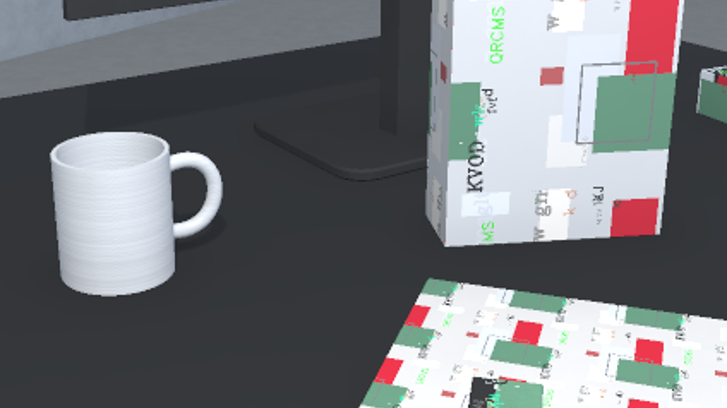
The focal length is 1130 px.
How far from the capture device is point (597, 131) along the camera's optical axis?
75.3cm

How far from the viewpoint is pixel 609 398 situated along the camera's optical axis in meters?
0.53

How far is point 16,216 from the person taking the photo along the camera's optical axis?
804 millimetres

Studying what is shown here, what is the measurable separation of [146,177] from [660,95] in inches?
13.30

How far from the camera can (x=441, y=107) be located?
29.54 inches

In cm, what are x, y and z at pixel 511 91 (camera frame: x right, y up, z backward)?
(9.5, 7.2, -73.2)

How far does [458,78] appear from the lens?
72.2 centimetres

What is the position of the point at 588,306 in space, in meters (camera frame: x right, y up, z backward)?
(0.119, -0.054, -0.613)

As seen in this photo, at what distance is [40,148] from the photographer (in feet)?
3.09

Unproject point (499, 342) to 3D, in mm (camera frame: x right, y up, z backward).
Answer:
(67, -69, -575)

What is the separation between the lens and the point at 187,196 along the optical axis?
0.84 metres

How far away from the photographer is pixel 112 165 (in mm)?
733

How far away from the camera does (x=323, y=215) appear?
815mm
